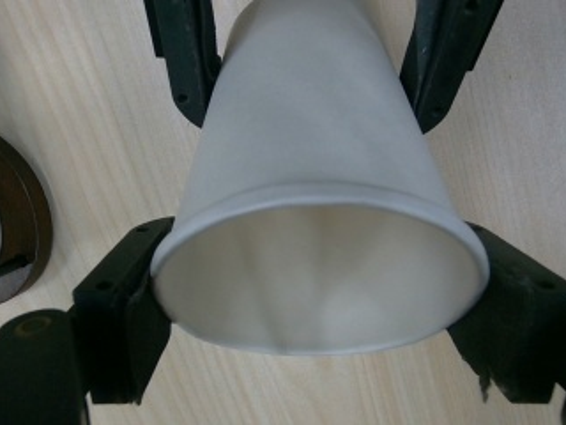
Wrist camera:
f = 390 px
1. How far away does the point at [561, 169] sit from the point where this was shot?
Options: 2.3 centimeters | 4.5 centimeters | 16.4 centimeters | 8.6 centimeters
16.4 centimeters
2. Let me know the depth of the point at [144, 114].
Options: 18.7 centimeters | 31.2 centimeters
18.7 centimeters
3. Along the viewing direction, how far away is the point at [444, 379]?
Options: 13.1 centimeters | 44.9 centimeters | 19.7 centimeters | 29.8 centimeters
19.7 centimeters
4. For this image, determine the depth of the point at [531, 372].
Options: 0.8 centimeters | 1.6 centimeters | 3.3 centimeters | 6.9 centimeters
6.9 centimeters
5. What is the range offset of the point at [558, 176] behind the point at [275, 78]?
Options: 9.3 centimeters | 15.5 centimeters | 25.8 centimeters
9.3 centimeters
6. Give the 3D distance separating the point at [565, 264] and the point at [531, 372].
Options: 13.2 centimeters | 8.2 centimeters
13.2 centimeters
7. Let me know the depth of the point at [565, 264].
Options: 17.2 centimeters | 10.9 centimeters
17.2 centimeters
